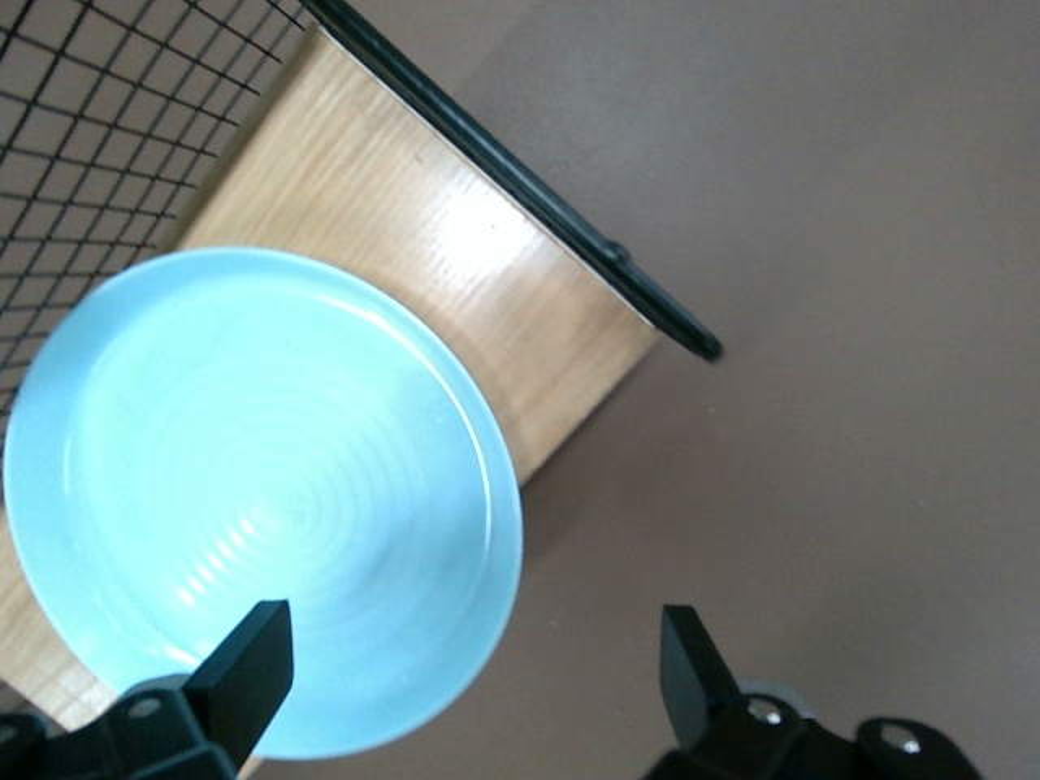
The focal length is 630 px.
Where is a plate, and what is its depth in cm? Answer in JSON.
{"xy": [239, 429], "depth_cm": 22.9}
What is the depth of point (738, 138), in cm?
34.4
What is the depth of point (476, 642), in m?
0.221
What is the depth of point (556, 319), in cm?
21.8
